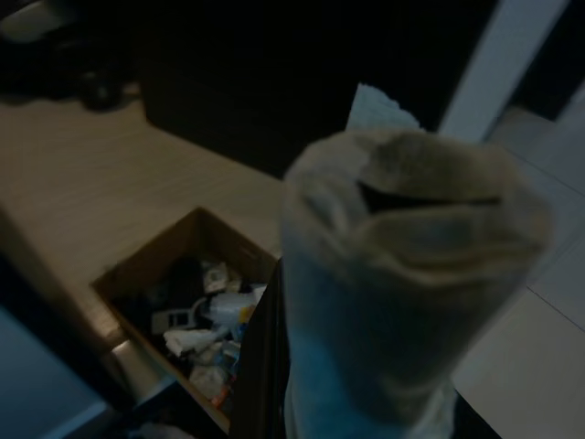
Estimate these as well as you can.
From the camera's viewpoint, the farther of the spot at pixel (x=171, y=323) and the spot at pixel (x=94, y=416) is the spot at pixel (x=171, y=323).
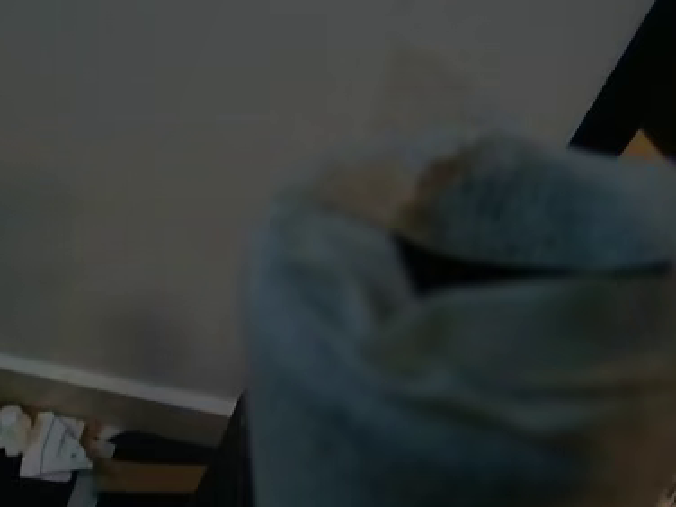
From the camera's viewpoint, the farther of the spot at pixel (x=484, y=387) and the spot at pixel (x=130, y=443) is the spot at pixel (x=130, y=443).
